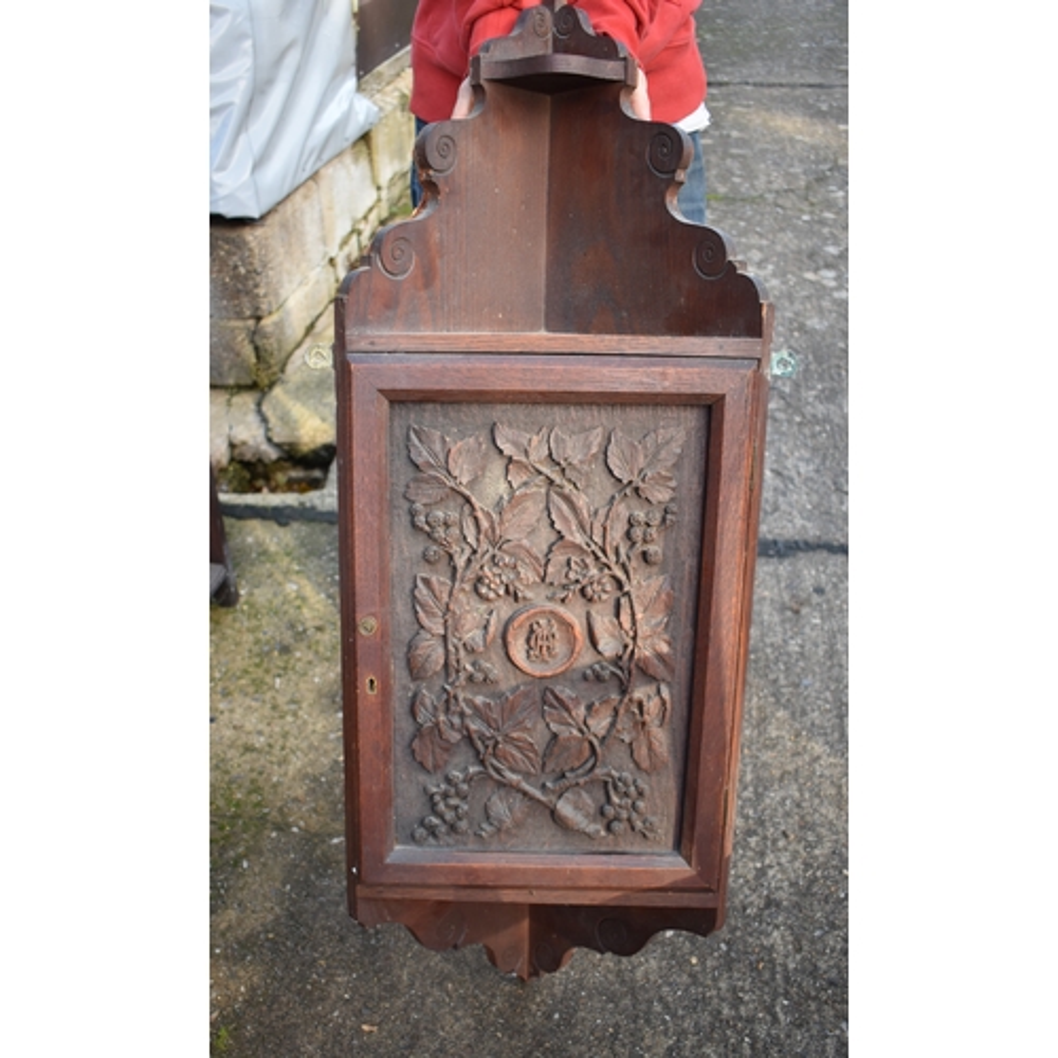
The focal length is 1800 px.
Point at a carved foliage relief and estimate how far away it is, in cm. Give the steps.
Pixel: (544, 621)
Endpoints: (527, 849), (553, 409)
Apparent size = √((553 - 527)² + (849 - 409)²) = 441 px
Physical size ≈ 46.1 cm
Depth = focal length × physical size / apparent size = 1800 × 46.1 / 441 = 188.2 cm
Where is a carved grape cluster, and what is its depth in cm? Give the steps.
Pixel: (447, 809)
Endpoints: (426, 843), (466, 775)
Apparent size = √((466 - 426)² + (843 - 775)²) = 79 px
Physical size ≈ 8.4 cm
Depth = focal length × physical size / apparent size = 1800 × 8.4 / 79 = 191.4 cm
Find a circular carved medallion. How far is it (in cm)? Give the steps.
Pixel: (542, 640)
Endpoints: (504, 633), (582, 644)
Apparent size = √((582 - 504)² + (644 - 633)²) = 79 px
Physical size ≈ 8.3 cm
Depth = focal length × physical size / apparent size = 1800 × 8.3 / 79 = 189.1 cm
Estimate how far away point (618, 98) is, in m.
1.839
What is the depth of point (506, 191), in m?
1.880
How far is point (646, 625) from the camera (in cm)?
188.7
